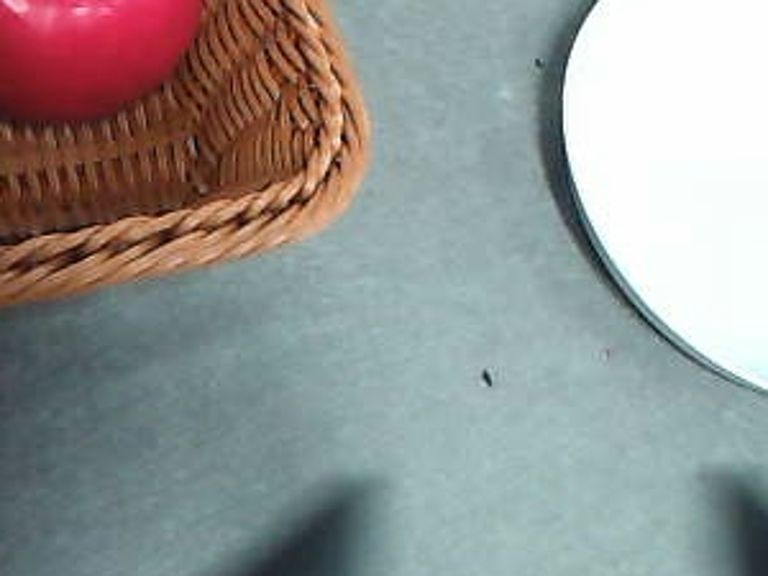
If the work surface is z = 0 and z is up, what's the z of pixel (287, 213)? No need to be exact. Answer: 2 in
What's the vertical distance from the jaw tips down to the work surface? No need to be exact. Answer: 8 in
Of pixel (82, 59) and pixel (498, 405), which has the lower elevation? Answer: Pixel (498, 405)
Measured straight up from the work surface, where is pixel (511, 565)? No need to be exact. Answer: 0 in
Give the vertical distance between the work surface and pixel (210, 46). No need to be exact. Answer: 1 in
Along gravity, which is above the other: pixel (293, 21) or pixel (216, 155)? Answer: Pixel (293, 21)
